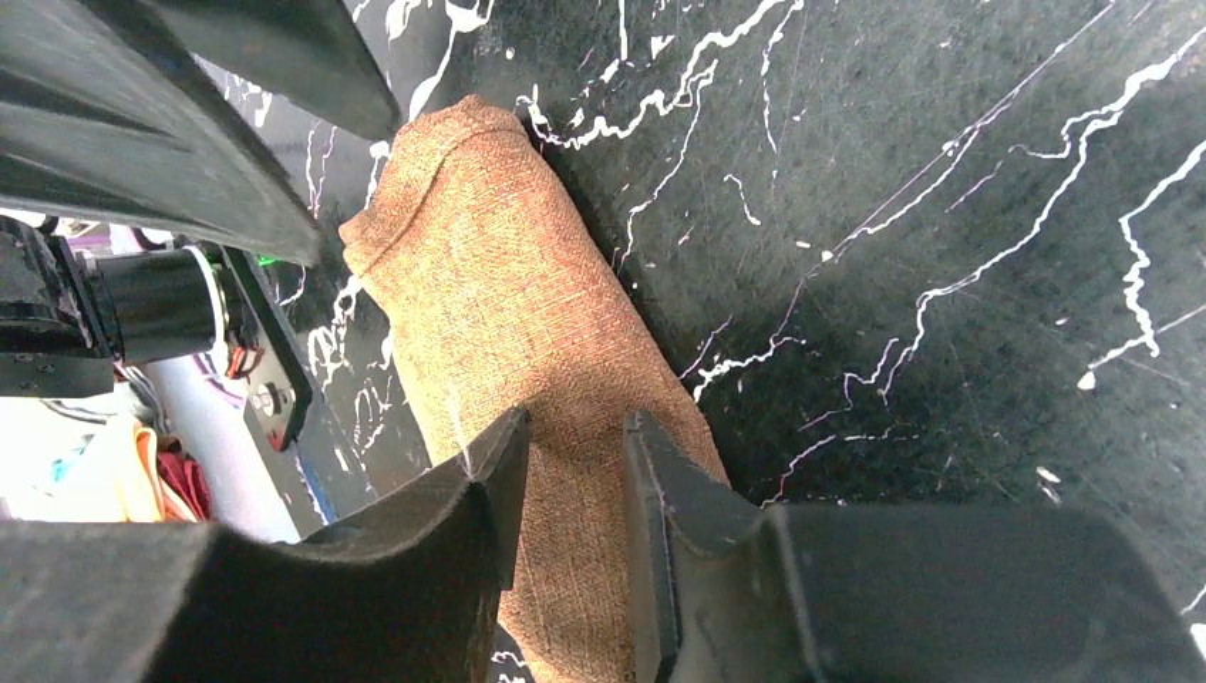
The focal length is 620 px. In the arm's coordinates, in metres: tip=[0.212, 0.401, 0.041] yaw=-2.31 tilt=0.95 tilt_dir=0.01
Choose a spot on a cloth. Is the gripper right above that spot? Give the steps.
Cloth: at (475, 259)
Where the gripper would land: (571, 420)
Gap right in the picture ≈ -0.027 m
Gap up in the picture ≈ 0.037 m
Picture right, in the arm's axes = (cos(yaw), sin(yaw)) = (cos(-2.31), sin(-2.31)) = (-0.674, -0.739)
Picture up, in the arm's axes = (-sin(yaw), cos(yaw)) = (0.739, -0.674)
Move = gap right × picture right + gap up × picture up = -0.027 × (-0.674, -0.739) + 0.037 × (0.739, -0.674) = (0.046, -0.005) m
Target = tip + move = (0.212, 0.401) + (0.046, -0.005) = (0.258, 0.396) m
Distance to move = √(0.046² + (-0.005)²) = 0.046 m
Lined up (within 0.02 m)? 0.046 ≥ 0.02, so no
